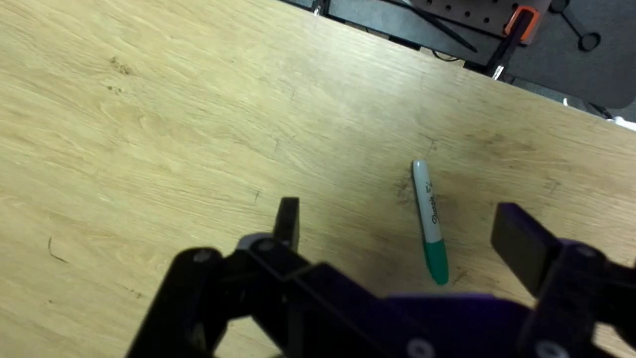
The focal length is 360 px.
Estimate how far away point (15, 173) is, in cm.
45.2
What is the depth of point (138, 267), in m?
0.458
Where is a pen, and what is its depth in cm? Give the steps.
Position in the image: (431, 230)
Endpoints: (416, 160), (441, 284)
Apparent size = sqrt((441 - 416)^2 + (284 - 160)^2) = 126 px
Actual size: about 13.6 cm
Distance = focal length * actual size / apparent size = 360 * 13.6 / 126 = 38.9 cm
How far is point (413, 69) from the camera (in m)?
0.353
